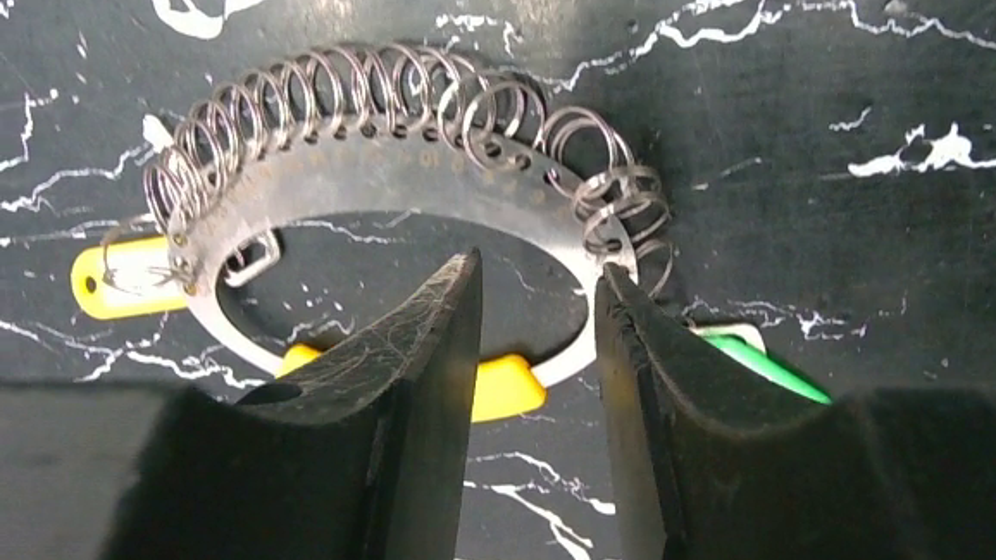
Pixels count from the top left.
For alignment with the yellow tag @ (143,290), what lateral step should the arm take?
0.117 meters left, more or less.
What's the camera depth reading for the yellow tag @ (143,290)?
Maybe 0.202 meters.
